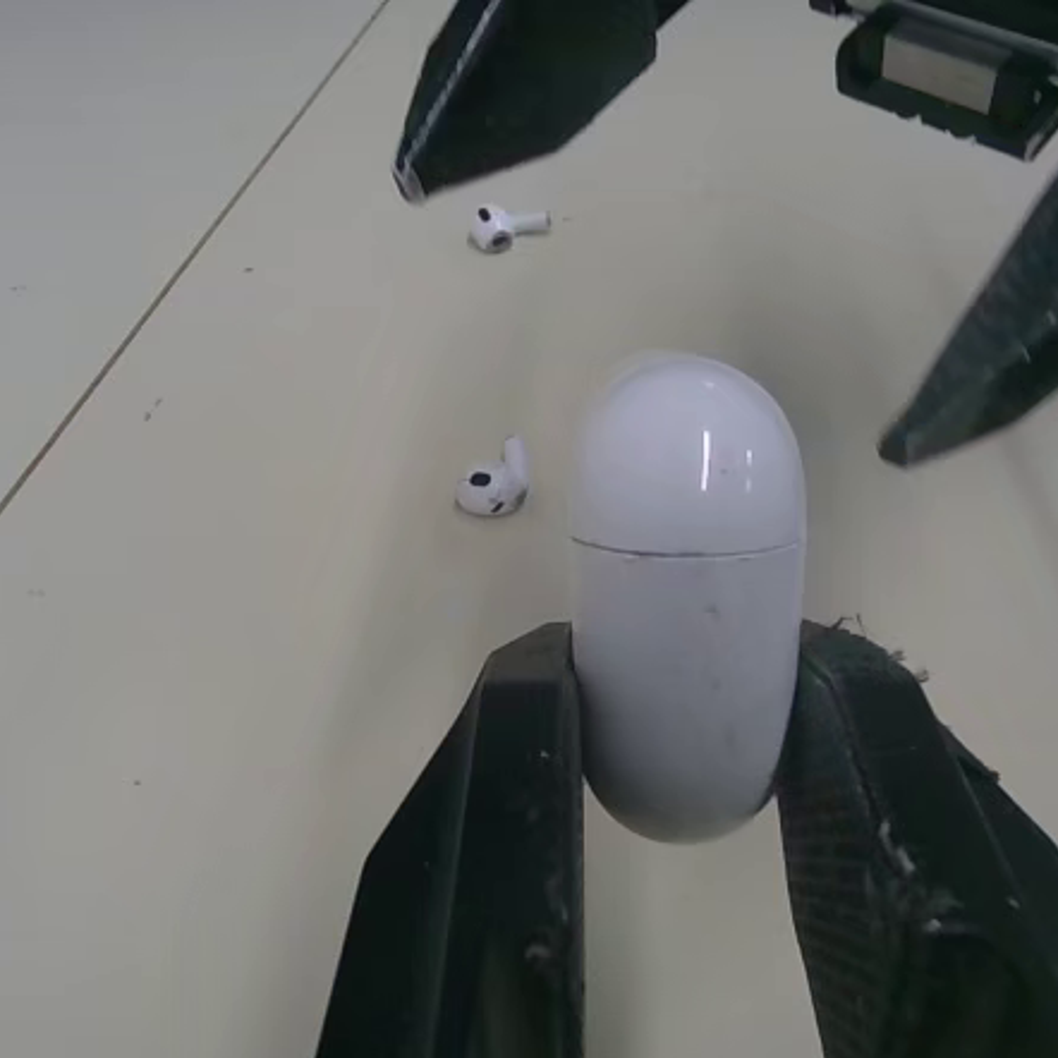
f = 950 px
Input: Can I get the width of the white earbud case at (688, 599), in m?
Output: The white earbud case at (688, 599) is approximately 0.019 metres in width.
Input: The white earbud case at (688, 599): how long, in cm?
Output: The length of the white earbud case at (688, 599) is about 4.2 centimetres.
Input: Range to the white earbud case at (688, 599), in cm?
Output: The white earbud case at (688, 599) has a depth from the camera of 7.4 centimetres.
